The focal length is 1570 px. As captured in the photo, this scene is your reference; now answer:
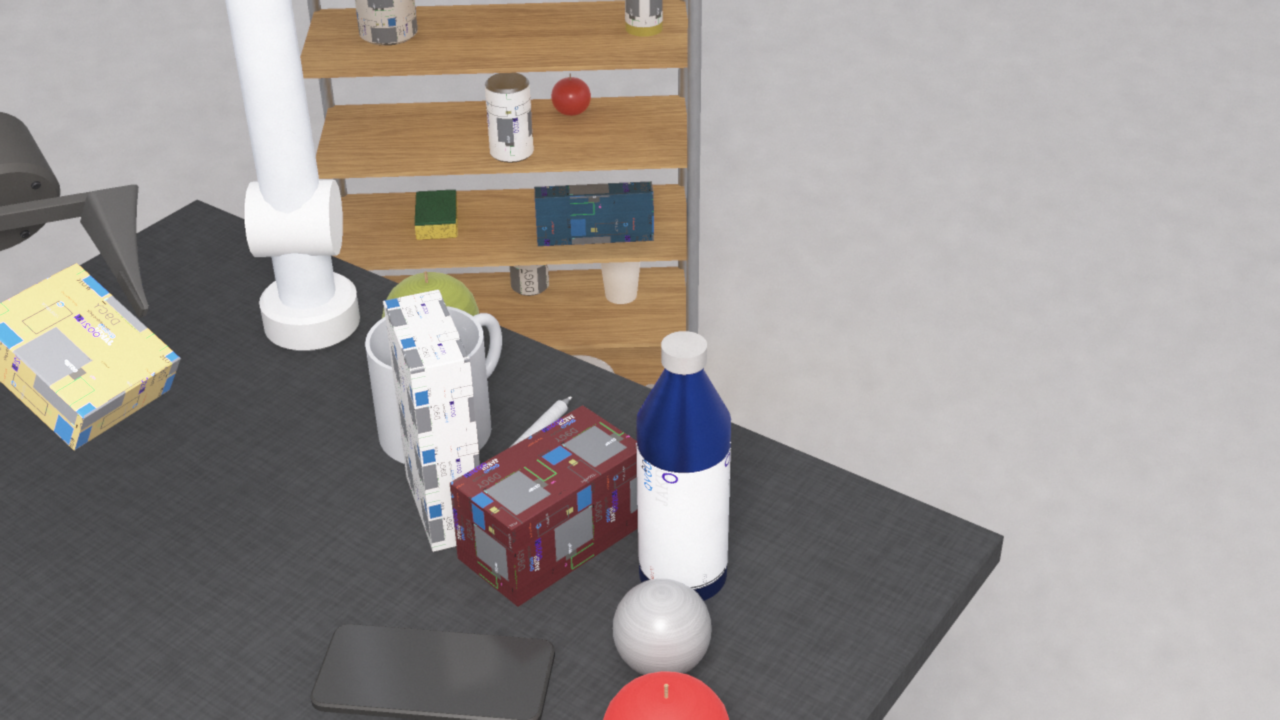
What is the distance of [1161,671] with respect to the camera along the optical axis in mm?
2212

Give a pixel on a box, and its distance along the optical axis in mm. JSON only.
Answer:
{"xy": [546, 504], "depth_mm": 1100}

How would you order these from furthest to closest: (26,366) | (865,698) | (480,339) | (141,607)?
1. (480,339)
2. (141,607)
3. (865,698)
4. (26,366)

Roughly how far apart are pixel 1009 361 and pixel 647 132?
817 millimetres

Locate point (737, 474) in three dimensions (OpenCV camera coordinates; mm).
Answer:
(77, 90, 1239)

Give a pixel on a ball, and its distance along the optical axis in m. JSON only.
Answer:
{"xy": [662, 627], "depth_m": 1.029}

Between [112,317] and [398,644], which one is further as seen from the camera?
[398,644]

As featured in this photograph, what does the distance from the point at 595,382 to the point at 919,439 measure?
54.79 inches

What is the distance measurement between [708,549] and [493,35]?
4.668 feet

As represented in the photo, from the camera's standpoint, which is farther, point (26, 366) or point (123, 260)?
point (123, 260)

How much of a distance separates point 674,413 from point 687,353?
0.043m

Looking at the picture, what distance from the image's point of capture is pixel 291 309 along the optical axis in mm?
1369

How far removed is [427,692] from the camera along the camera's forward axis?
1.052 meters

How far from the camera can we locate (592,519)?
1.142 m

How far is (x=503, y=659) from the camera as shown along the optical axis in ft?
3.525

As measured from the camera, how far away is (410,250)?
2.492m

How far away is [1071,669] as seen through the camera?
2.217 meters

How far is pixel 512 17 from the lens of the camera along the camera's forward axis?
2405mm

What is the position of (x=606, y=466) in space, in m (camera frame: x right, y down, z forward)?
(-0.024, 0.077, 1.132)
